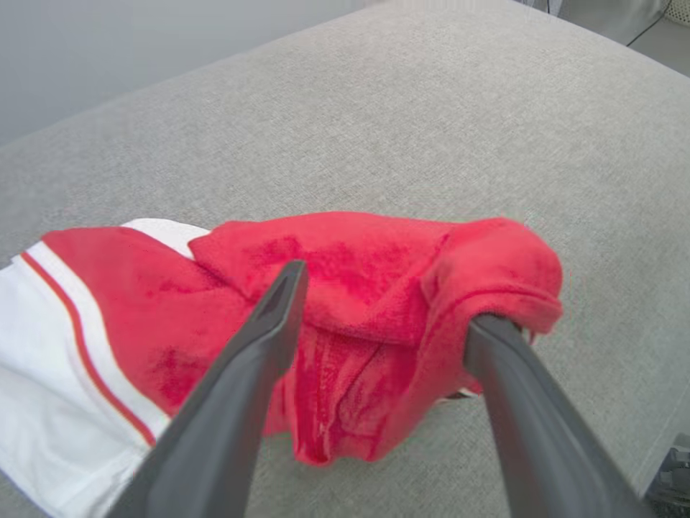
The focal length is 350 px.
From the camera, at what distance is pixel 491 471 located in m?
0.163

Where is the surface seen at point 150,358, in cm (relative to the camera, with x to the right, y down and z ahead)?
(-8.1, 4.1, 15.0)

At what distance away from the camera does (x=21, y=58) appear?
42.1 cm

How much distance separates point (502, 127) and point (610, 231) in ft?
0.384

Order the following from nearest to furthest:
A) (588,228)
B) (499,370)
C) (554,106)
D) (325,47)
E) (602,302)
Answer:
(499,370) < (602,302) < (588,228) < (554,106) < (325,47)

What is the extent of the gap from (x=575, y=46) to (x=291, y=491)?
19.71 inches

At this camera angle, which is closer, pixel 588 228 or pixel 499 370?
pixel 499 370

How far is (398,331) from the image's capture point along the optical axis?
123 millimetres

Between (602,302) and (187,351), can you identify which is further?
(602,302)

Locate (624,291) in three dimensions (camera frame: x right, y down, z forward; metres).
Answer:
(0.180, 0.021, 0.214)

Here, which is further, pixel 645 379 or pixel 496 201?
pixel 496 201

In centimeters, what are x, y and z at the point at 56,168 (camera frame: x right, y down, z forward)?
(-21.5, -6.8, 26.3)

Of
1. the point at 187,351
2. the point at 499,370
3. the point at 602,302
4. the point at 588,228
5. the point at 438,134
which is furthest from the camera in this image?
the point at 438,134

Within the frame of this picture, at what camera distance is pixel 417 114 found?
29.0 cm

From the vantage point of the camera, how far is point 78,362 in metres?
0.151

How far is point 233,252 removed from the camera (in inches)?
6.81

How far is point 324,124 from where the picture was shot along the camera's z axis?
281 mm

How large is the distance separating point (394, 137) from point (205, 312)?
7.63 inches

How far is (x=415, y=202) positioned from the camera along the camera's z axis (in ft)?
0.775

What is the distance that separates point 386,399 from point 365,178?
0.160 metres

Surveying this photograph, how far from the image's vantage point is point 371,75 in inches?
12.81

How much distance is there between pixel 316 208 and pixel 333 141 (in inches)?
2.73

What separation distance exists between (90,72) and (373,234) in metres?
0.538
